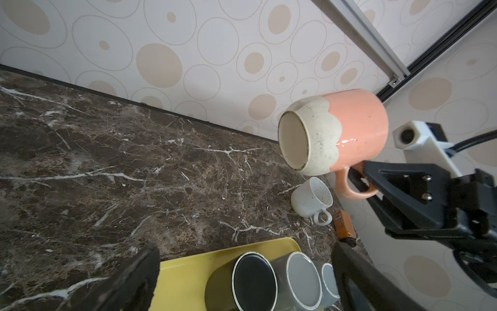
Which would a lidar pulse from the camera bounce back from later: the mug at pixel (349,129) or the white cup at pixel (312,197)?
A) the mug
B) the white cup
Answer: B
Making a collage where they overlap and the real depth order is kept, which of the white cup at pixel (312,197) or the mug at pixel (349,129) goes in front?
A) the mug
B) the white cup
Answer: A
